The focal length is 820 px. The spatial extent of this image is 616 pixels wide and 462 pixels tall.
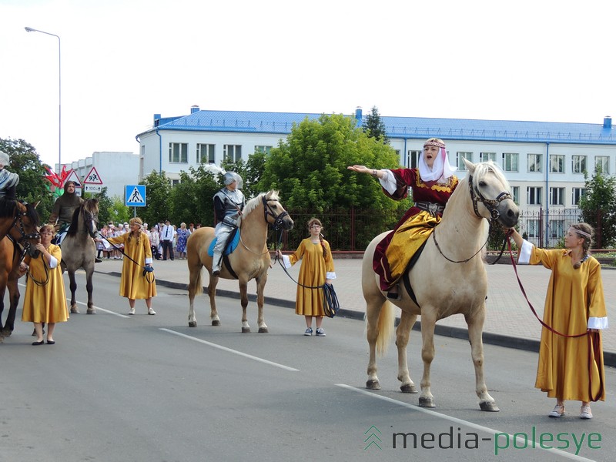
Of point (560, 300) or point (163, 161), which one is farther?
point (163, 161)

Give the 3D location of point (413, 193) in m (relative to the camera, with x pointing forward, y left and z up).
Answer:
(8.57, -1.10, 0.39)

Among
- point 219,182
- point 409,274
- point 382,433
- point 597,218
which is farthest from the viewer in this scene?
point 219,182

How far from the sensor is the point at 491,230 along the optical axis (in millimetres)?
30828

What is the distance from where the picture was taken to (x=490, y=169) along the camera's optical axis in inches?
292

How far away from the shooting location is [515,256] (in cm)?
3366

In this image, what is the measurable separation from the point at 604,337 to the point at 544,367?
18.5 ft

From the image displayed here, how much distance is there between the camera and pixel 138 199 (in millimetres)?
30078

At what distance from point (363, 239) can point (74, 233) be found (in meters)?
25.6

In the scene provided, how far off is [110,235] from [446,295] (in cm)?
3759

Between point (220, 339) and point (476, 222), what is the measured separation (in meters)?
6.27

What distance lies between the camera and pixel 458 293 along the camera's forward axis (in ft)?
25.0

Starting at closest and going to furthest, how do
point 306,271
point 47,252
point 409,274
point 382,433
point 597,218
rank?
point 382,433 < point 409,274 < point 47,252 < point 306,271 < point 597,218

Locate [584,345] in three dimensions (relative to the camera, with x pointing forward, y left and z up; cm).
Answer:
(734, -247, -102)

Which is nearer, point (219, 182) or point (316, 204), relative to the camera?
point (316, 204)

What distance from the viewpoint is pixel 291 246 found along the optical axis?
39.6 m

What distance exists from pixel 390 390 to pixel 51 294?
17.6 feet

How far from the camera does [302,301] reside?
538 inches

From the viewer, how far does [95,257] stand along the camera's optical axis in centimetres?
1802

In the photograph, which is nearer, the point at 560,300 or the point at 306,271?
the point at 560,300

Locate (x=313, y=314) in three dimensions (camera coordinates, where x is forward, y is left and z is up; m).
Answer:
(13.55, -0.08, -1.38)

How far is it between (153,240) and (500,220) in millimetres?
36228

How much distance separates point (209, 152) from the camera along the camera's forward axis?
7594cm
